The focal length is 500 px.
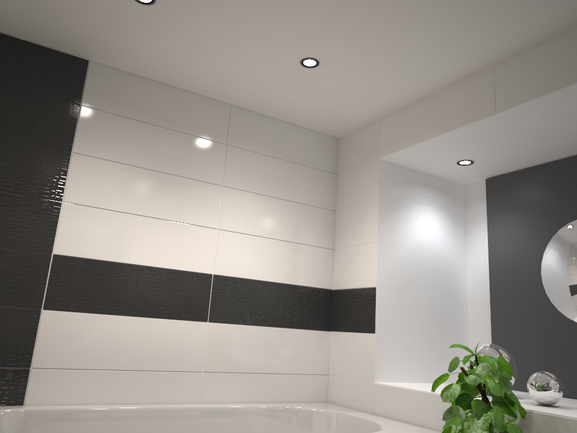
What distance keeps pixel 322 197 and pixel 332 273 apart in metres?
0.54

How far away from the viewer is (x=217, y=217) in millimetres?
3102

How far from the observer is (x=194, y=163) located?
10.1 ft

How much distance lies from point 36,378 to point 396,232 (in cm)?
220

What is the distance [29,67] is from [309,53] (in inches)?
59.3

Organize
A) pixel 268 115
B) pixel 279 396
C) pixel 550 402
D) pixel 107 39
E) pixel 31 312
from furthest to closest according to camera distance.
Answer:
pixel 268 115 > pixel 279 396 > pixel 107 39 > pixel 31 312 > pixel 550 402

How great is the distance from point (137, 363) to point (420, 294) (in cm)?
179

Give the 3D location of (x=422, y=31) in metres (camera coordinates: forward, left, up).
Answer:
(2.39, -0.64, 0.81)

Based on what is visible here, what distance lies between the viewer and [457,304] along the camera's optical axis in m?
3.43

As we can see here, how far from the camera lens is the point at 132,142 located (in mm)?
2906

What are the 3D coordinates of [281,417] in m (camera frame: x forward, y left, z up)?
(2.95, 0.04, -1.28)

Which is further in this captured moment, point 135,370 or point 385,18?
point 135,370

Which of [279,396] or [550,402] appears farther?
[279,396]

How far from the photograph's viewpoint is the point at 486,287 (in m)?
3.39

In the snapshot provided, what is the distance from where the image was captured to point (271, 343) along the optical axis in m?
3.14

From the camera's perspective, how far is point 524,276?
3.14m

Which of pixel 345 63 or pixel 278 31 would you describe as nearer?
pixel 278 31

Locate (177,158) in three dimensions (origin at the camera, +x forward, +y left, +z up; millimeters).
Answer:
(3039, 674, 255)

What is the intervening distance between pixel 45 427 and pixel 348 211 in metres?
2.16

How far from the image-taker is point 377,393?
2.90 meters

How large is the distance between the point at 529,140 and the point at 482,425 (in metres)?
1.64

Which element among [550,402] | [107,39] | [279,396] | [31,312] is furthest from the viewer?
[279,396]

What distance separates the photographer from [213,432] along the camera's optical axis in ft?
8.97
